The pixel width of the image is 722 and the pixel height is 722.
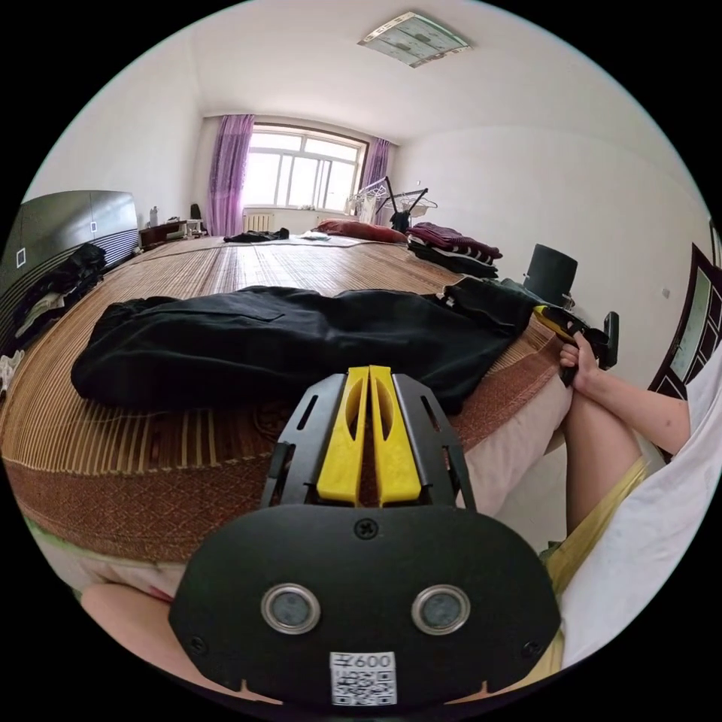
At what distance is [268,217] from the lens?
3911 millimetres

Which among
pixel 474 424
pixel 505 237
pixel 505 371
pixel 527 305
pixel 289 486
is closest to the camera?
pixel 289 486

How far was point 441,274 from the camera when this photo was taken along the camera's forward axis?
90.2cm

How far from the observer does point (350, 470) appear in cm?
6.8

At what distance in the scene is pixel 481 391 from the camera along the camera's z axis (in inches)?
11.02

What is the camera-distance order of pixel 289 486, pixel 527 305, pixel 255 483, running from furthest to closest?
pixel 527 305
pixel 255 483
pixel 289 486

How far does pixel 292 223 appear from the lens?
420.4 centimetres

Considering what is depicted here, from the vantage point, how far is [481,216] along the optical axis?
2721mm

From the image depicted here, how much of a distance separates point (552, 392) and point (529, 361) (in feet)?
0.281

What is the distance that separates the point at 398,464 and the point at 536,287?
9.563ft

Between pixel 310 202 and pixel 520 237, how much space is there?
14.915 ft

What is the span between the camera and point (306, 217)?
426.9 cm

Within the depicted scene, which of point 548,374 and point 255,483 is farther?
point 548,374

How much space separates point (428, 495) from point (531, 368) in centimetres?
44.1

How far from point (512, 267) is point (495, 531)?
12.064 ft

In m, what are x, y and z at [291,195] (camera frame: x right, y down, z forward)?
(-1.760, -3.992, 3.865)

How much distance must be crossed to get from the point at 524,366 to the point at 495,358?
0.085 meters

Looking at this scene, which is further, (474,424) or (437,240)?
(437,240)

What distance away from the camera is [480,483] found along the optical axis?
19.2 centimetres

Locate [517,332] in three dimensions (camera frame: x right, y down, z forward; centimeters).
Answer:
(41.0, -8.8, 48.3)

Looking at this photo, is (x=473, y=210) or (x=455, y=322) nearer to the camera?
(x=455, y=322)

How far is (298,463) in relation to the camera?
6.9cm

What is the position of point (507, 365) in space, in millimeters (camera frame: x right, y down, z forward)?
(270, 0, 353)
